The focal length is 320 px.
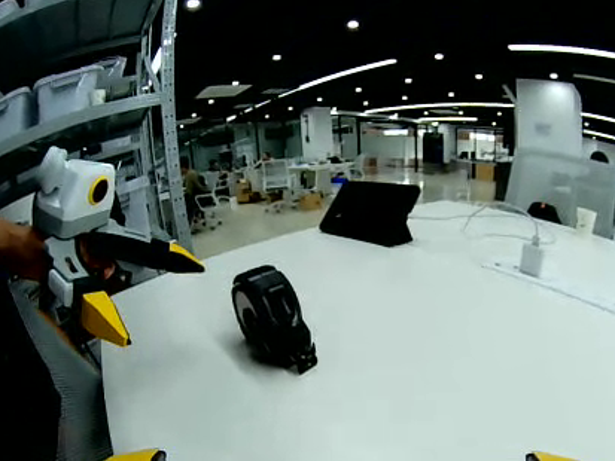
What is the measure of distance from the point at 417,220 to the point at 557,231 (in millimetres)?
430

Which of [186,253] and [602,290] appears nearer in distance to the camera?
[186,253]

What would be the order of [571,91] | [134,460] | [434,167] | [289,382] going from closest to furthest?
[134,460]
[289,382]
[571,91]
[434,167]

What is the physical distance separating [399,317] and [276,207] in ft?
14.49

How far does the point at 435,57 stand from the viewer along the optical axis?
395.0cm

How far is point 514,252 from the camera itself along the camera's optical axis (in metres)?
0.54

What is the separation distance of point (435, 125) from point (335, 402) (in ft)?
18.78

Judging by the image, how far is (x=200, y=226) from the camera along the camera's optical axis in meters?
4.24

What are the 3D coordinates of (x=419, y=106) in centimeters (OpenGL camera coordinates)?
(187.3, 230.8, -509.7)

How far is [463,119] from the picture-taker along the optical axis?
487.4cm

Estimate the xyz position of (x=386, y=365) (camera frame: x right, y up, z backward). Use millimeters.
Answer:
(72, -124, -266)

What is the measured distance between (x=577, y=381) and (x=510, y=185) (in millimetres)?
1079

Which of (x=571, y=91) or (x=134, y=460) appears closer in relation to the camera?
(x=134, y=460)

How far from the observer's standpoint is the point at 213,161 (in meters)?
5.69

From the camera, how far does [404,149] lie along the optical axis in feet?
17.04

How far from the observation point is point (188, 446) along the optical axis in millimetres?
191

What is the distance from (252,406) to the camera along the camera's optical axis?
23.3 centimetres

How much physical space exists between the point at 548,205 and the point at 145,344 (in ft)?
3.98

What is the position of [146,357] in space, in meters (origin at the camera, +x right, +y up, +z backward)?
(-0.197, -0.138, -0.319)

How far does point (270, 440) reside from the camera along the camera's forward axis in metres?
0.19

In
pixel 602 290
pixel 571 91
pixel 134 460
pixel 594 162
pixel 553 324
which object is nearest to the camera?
pixel 134 460

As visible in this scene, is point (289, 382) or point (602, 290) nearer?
point (289, 382)

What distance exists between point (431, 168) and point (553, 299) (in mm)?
5155
